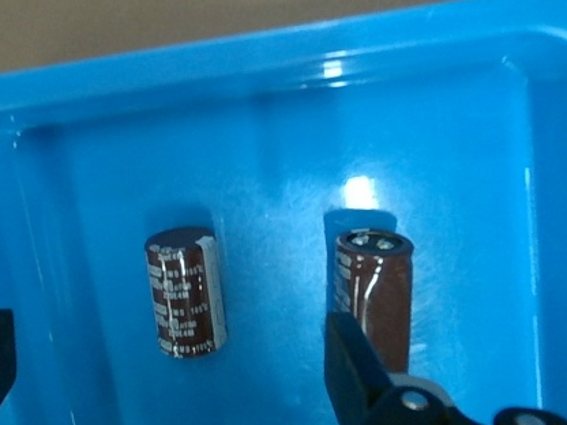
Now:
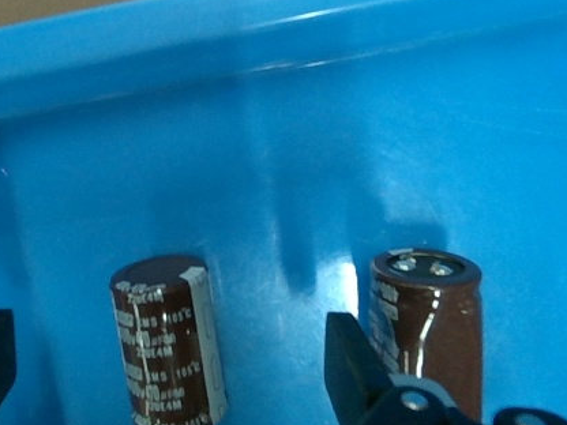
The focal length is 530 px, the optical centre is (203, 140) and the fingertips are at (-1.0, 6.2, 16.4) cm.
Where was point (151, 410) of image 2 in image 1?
[172, 336]
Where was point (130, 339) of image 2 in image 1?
[158, 286]
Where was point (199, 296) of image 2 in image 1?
[209, 258]
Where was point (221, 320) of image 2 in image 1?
[224, 275]
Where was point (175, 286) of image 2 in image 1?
[191, 249]
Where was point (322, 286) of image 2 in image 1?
[301, 254]
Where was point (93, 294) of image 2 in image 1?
[132, 252]
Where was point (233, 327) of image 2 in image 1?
[234, 281]
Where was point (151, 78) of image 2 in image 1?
[181, 96]
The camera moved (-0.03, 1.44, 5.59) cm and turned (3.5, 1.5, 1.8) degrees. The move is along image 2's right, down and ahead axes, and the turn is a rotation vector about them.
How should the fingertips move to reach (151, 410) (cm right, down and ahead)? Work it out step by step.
In image 1: (172, 336)
Lens distortion: small
With the camera's turn undone = (172, 336) rotated by (-3.5, -1.5, -1.8) degrees = (164, 375)
Disparity in y = 375 - 410 = -35 px
Pixels from centre = 375 - 140 = 235 px
Depth = (focal length * move down - pixels from centre * move ahead) / disparity = (530 * 1.44 - 235 * 5.59) / (-35) = (763.2 - 1313.65) / (-35) = -550.45 / (-35) = 15.7 cm
Right of the camera = (x - centre x) * depth / focal length = (151 - 203) * 15.7 / 530 = -1.5 cm
Down from the camera = (y - centre y) * depth / focal length = (410 - 140) * 15.7 / 530 = 8.0 cm
From the fingertips = (right, down, depth) - fingertips = (-1.5, 8.0, 15.7) - (-1.0, 6.2, 16.4) = (-0.5, 1.8, -0.7) cm
Would the fingertips close on that exact spot? maybe
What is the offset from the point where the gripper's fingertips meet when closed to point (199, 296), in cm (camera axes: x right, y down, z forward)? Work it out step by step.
In image 1: (209, 258)
Lens distortion: small
With the camera's turn undone = (209, 258) rotated by (-3.5, -1.5, -1.8) degrees = (199, 292)
Disparity in y = 292 - 296 = -4 px, too small to triangulate
Estimated depth ≈ 14.9 cm
Right of the camera = (x - centre x) * depth / focal length = (199 - 203) * 14.9 / 530 = -0.1 cm
Down from the camera = (y - centre y) * depth / focal length = (296 - 140) * 14.9 / 530 = 4.4 cm
From the fingertips = (right, down, depth) - fingertips = (-0.1, 4.4, 14.9) - (-1.0, 6.2, 16.4) = (0.9, -1.8, -1.5) cm
Would the fingertips close on that exact spot? no
